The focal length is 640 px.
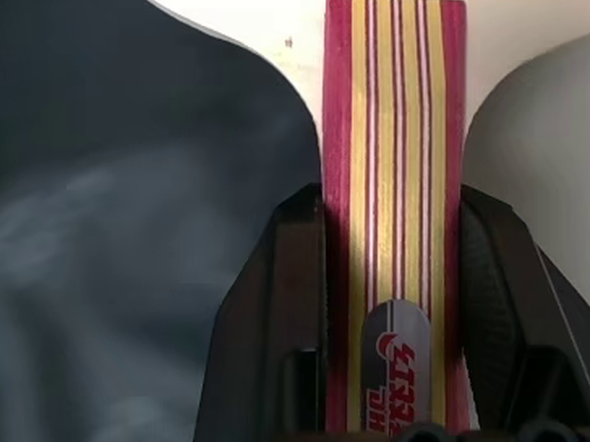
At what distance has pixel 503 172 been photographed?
17.1cm

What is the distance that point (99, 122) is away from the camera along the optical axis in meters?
0.188

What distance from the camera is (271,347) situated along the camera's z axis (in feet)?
0.282

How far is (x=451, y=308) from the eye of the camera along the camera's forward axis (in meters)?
0.119

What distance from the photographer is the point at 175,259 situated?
18.8 cm

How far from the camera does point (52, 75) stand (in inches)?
7.46

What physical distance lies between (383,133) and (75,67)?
0.363 feet

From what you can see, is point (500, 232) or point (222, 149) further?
point (222, 149)

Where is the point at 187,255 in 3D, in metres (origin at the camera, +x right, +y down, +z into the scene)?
(-0.030, 0.009, 0.188)

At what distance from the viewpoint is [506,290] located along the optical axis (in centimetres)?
9.7

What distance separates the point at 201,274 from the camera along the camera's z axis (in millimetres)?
187

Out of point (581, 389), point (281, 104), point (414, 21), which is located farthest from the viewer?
point (281, 104)

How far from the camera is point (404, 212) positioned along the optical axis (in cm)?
11.7

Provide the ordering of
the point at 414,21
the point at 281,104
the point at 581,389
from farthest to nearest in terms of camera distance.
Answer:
the point at 281,104 → the point at 414,21 → the point at 581,389

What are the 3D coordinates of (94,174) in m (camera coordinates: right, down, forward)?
(-0.057, -0.014, 0.189)

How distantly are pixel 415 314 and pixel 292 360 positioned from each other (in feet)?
0.135

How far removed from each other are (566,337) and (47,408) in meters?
0.153

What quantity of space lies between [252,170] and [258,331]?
3.97 inches

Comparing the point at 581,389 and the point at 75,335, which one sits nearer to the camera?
the point at 581,389

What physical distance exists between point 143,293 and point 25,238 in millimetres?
37

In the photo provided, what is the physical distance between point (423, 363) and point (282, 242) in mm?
37

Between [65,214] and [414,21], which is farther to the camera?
[65,214]

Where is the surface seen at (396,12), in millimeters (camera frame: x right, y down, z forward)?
(19, -39, 116)
